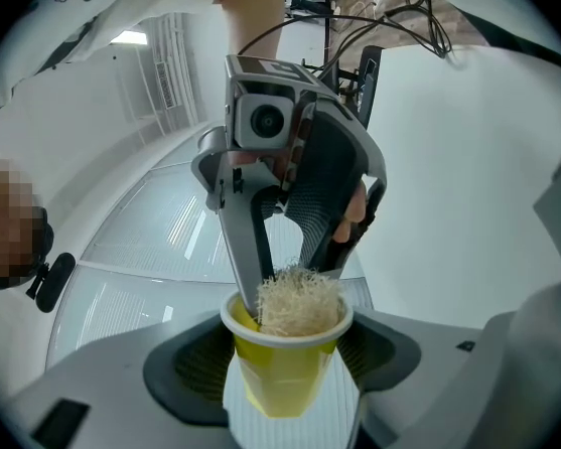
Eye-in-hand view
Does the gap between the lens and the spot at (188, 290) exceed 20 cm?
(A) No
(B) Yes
B
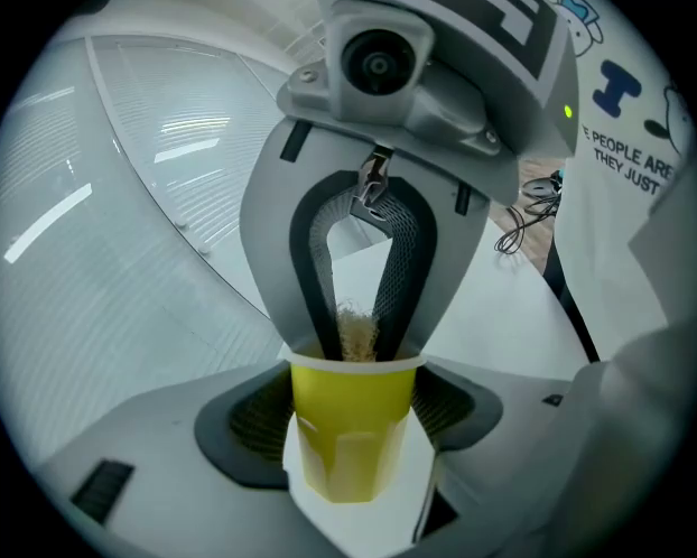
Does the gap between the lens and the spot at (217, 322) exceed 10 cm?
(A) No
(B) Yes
B
